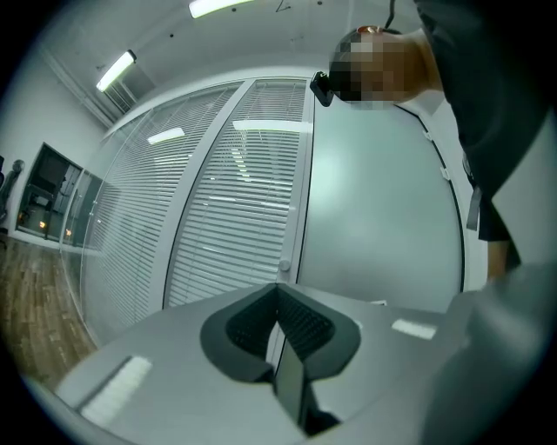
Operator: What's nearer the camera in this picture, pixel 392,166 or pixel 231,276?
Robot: pixel 231,276
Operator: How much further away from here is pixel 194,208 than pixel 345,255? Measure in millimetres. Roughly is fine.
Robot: 61
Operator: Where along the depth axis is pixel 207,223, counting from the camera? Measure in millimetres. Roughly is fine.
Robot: 402
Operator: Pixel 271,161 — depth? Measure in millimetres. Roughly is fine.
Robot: 451
